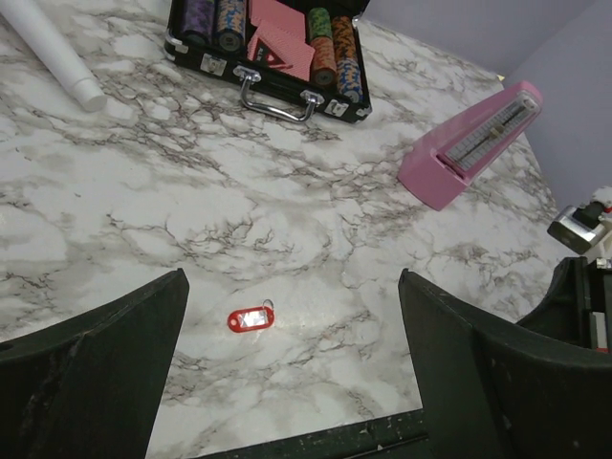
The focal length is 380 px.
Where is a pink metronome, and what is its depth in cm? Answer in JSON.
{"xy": [449, 157], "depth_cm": 54.3}
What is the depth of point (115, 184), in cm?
37.5
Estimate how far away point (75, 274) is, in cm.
32.5
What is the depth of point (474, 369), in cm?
8.5
